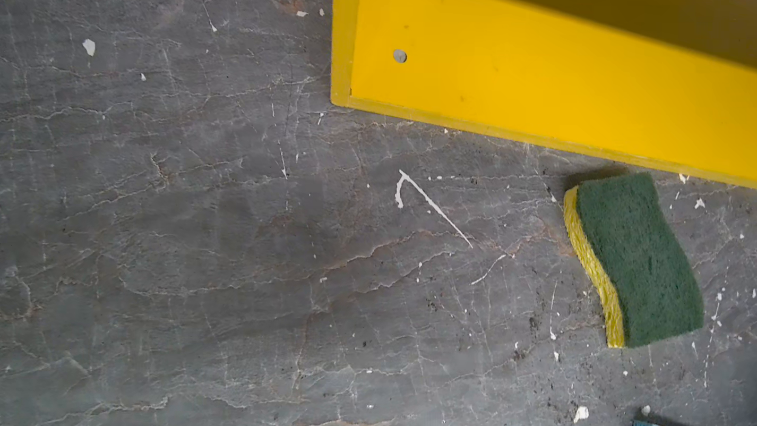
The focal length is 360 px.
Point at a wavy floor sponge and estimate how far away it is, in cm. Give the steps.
Location: (636, 260)
Edge pixels: (587, 275), (678, 241)
Size in the image = sqrt((678 - 587)**2 + (275 - 241)**2) = 97 px
Real size ~ 6.7 cm
Distance = focal length * real size / size in the image = 360 * 6.7 / 97 = 24.9 cm
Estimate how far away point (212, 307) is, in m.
0.205
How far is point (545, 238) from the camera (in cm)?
26.0
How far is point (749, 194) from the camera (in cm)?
31.1
